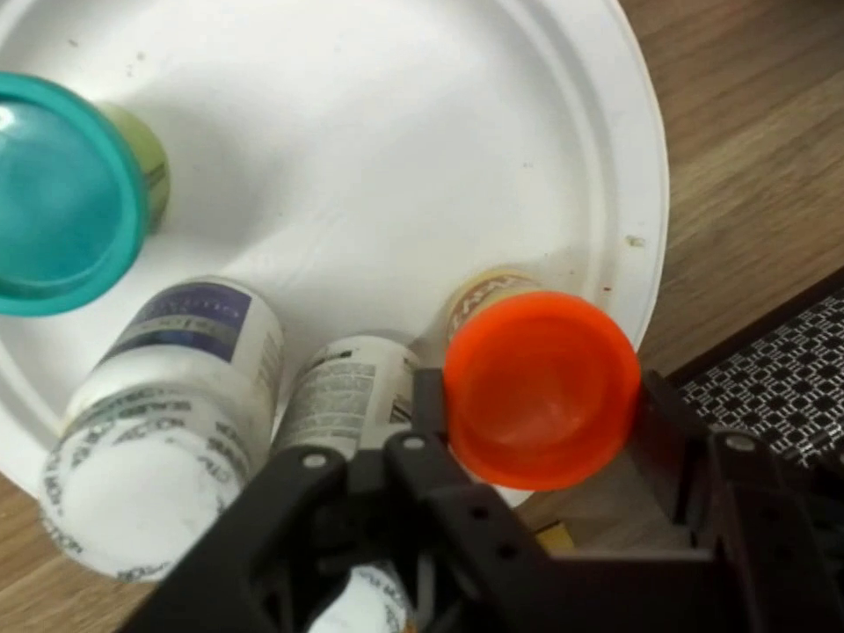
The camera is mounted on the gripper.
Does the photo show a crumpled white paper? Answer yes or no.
no

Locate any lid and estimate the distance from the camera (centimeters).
(541, 391), 16.0 centimeters

